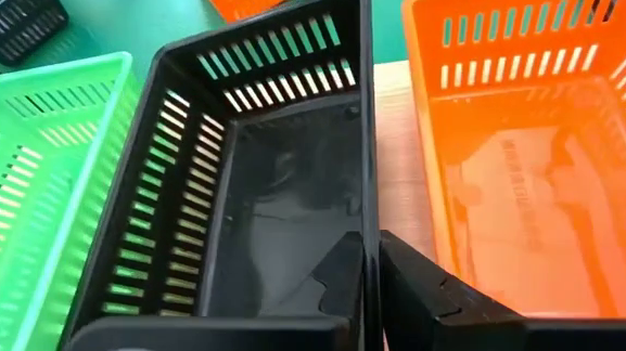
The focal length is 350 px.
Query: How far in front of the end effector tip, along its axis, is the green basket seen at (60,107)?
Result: 0.112 m
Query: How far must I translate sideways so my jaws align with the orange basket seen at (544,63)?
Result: 0.099 m to the right
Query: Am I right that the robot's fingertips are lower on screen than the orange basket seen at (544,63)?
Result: yes
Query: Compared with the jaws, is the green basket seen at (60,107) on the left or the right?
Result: left
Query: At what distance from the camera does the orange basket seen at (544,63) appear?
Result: 0.181 m
